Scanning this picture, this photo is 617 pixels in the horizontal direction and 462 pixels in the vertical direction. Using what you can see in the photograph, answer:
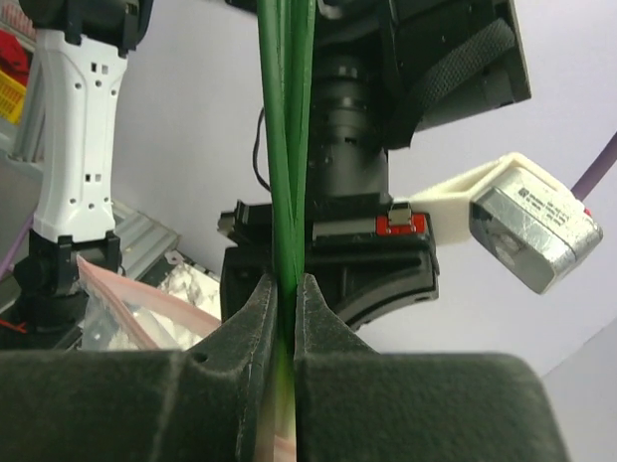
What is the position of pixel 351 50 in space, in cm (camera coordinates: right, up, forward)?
(2.4, 9.9, 21.3)

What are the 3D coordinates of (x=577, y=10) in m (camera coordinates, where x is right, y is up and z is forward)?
(0.355, 0.291, 0.512)

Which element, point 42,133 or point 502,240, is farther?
point 42,133

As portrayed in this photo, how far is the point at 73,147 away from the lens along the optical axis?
36.9 cm

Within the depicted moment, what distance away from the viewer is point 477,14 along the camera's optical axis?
169mm

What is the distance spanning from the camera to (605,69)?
0.536m

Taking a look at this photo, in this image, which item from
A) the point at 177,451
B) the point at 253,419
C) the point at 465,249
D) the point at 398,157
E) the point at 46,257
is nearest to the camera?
the point at 177,451

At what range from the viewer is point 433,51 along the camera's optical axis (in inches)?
7.09

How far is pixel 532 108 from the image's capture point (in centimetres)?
56.9

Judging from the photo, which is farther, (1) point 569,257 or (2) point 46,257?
(2) point 46,257

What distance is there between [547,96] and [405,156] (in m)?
0.215

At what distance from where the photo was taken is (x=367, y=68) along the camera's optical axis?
8.36 inches

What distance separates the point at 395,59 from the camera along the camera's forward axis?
0.617ft

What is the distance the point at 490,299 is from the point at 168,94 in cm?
66.2

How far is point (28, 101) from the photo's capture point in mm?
615

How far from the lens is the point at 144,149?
2.221 feet

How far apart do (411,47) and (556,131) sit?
0.511 metres

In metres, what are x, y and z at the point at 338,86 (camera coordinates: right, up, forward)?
(0.016, 0.076, 0.206)

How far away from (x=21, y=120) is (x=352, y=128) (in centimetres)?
66.7

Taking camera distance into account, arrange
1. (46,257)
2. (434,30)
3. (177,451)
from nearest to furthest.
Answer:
(177,451) < (434,30) < (46,257)

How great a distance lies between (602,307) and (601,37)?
0.450 meters

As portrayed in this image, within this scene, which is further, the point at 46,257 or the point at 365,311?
the point at 46,257

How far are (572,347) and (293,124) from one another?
2.723 feet
